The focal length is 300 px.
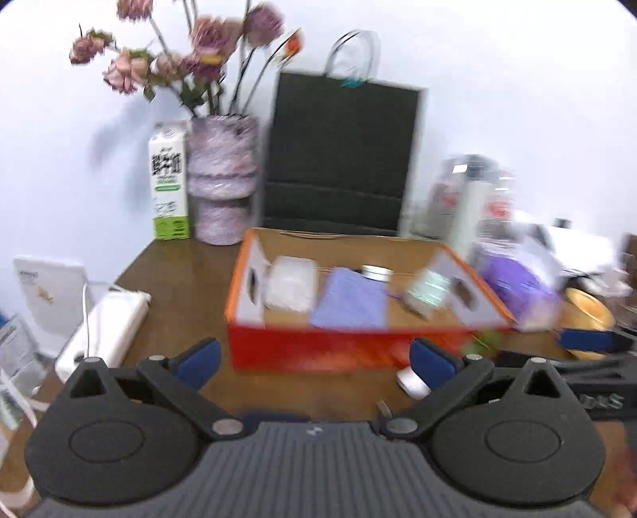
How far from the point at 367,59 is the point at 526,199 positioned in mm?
527

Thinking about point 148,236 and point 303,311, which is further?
point 148,236

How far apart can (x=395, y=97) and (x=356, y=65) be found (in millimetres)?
125

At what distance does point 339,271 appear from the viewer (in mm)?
478

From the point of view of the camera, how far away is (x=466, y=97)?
1.645 ft

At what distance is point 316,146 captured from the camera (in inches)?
18.42

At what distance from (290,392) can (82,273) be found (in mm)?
785

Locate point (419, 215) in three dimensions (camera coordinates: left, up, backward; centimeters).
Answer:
(-21.0, 10.4, -57.6)

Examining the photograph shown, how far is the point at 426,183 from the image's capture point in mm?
606

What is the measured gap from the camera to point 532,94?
48.0 centimetres

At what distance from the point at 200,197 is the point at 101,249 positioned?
413 mm

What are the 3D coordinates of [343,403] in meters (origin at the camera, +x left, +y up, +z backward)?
(-0.029, -0.142, -0.286)

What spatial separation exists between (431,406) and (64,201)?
0.891 m

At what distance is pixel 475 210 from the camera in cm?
50.2

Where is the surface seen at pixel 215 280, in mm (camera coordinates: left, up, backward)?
(157, -22, -444)

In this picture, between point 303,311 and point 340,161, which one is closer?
point 303,311

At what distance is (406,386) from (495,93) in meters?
0.629

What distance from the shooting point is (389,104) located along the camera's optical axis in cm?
43.0

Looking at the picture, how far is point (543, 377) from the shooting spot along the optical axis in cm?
7.0

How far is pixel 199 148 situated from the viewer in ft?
1.468

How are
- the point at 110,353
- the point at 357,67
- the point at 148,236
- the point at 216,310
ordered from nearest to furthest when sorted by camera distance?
1. the point at 110,353
2. the point at 216,310
3. the point at 357,67
4. the point at 148,236

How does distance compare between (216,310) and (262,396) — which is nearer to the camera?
(262,396)

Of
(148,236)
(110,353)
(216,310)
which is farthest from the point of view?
(148,236)
